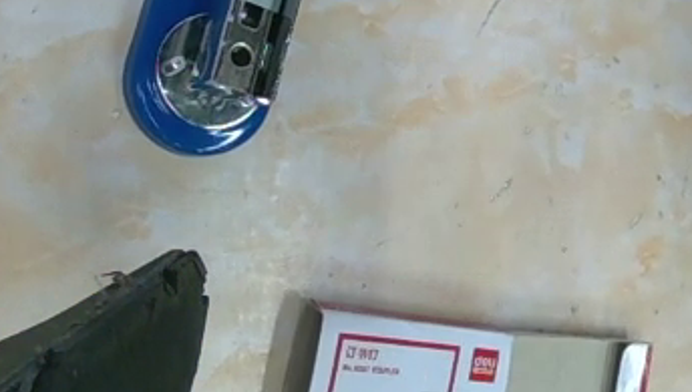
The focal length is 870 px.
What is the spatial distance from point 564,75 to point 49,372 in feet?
0.72

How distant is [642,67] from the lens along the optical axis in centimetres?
30.1

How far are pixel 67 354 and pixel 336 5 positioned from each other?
16.1 cm

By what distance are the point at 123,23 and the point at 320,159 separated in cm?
6.3

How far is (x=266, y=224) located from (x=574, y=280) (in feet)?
0.38

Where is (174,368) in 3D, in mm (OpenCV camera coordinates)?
(-26, 27, 140)

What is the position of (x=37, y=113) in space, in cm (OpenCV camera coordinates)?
(-7.1, -2.0, 21.3)

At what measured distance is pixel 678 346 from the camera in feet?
1.04

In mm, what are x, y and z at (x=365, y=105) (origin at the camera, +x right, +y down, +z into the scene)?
(6, -26, 252)

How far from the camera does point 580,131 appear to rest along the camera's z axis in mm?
290

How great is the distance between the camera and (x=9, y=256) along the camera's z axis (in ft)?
0.70

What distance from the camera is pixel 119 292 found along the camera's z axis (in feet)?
0.42

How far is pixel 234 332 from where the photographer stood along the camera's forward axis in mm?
239

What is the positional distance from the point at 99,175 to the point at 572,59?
0.512ft

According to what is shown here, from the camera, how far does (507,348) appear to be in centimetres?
26.7

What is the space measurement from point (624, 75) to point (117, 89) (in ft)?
0.57

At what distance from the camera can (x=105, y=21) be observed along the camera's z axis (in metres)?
0.22

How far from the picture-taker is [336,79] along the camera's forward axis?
24.7cm
